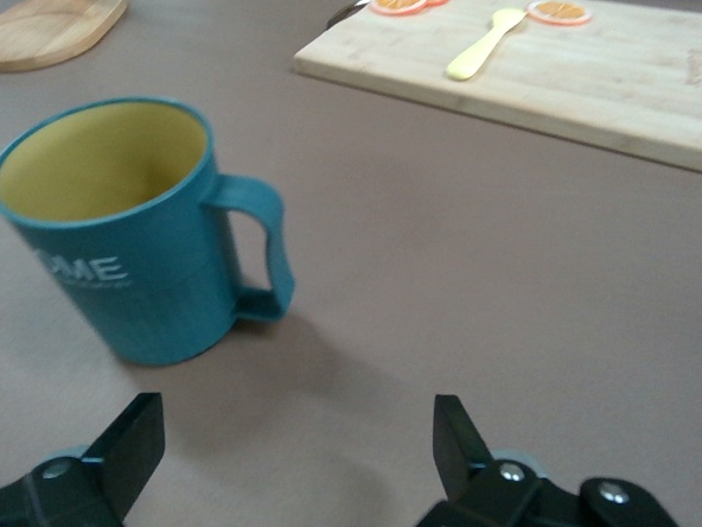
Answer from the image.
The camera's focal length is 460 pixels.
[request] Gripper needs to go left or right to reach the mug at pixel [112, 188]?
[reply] Confirmed: left.
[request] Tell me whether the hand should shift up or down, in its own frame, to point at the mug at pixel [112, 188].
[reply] In the gripper's frame, pointing straight at the mug at pixel [112, 188] requires the gripper to move up.
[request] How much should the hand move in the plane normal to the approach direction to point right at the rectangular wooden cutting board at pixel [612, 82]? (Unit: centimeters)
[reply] Go 23.0 cm to the right and 17.2 cm up.
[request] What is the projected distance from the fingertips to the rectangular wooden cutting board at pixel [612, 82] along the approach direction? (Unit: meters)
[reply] 0.203 m or so.
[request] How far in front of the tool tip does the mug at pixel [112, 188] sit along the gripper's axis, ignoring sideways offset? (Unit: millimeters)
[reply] 69 mm forward.
